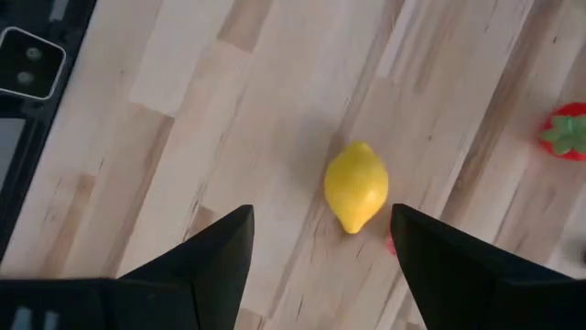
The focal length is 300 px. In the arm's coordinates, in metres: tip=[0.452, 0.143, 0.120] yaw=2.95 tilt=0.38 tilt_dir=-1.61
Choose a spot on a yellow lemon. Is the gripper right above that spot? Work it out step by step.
Yellow lemon: pixel (357, 177)
Going straight down, the gripper lands at: (320, 193)
Gap right in the image ≈ 0.023 m
Gap up in the image ≈ 0.013 m
Image right, in the arm's axes = (cos(yaw), sin(yaw)) = (cos(2.95), sin(2.95)) = (-0.982, 0.190)
Image up, in the arm's axes = (-sin(yaw), cos(yaw)) = (-0.190, -0.982)
Move = gap right · image right + gap up · image up = 0.023 · (-0.982, 0.190) + 0.013 · (-0.190, -0.982) = (-0.025, -0.008) m
Goal = tip + move = (0.452, 0.143) + (-0.025, -0.008) = (0.427, 0.135) m
Distance to move = √((-0.025)² + (-0.008)²) = 0.026 m
Lined up (within 0.02 m)? 0.026 ≥ 0.02, so no
